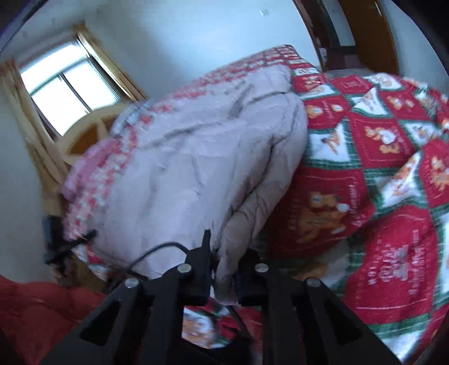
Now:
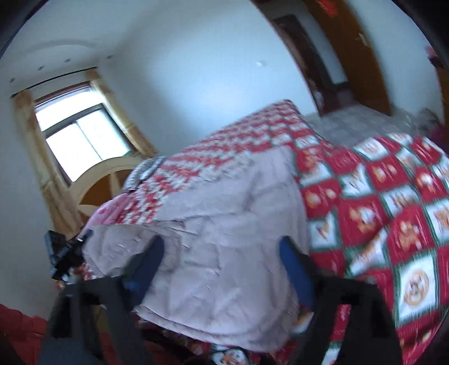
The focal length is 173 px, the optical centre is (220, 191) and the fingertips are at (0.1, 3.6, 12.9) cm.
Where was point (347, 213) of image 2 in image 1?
[361, 129]
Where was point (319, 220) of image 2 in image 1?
[324, 132]
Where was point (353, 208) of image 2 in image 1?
[368, 126]
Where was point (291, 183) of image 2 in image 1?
[290, 91]
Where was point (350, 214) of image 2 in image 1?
[365, 131]
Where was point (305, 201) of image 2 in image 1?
[305, 111]
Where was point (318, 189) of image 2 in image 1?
[321, 103]
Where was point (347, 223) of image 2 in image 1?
[363, 139]
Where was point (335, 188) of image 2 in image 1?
[343, 104]
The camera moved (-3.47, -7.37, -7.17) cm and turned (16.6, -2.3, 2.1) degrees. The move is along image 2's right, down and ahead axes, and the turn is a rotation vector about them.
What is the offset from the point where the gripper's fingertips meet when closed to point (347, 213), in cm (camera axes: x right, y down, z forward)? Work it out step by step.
Match in image 1: (361, 129)
Lens distortion: too large to triangulate
Estimated depth ≈ 22.4 cm
Right of the camera ≈ 20.9 cm
Down from the camera ≈ 3.6 cm
From the fingertips = (right, down, depth) − fingertips = (20.9, 3.6, 22.4) − (0.1, 3.6, 12.9) = (20.8, 0.0, 9.5) cm
Between the fingers? no
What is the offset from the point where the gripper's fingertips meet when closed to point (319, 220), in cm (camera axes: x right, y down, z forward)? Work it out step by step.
Match in image 1: (324, 132)
Lens distortion: too large to triangulate
Estimated depth ≈ 25.2 cm
Right of the camera ≈ 16.7 cm
Down from the camera ≈ 4.8 cm
From the fingertips = (right, down, depth) − fingertips = (16.7, 4.8, 25.2) − (0.1, 3.6, 12.9) = (16.6, 1.2, 12.3) cm
Between the fingers? no
